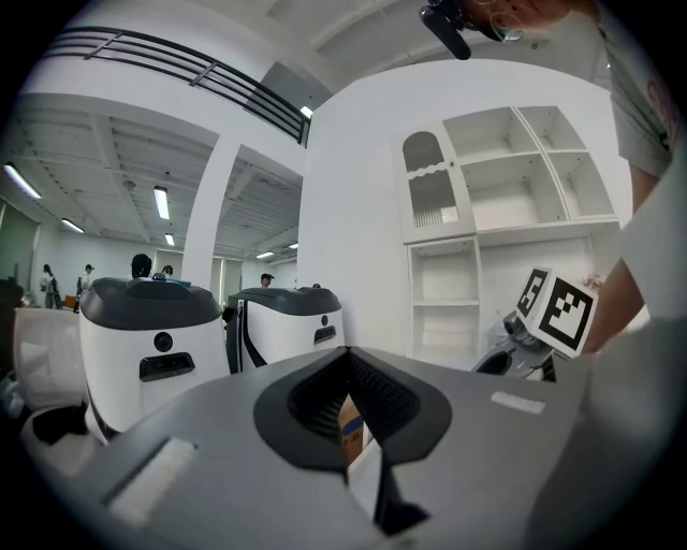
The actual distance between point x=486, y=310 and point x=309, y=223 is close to 146.2 cm.
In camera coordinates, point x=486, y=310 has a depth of 61.2 cm.
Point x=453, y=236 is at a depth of 53.7 cm.
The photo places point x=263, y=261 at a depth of 555.5 cm.
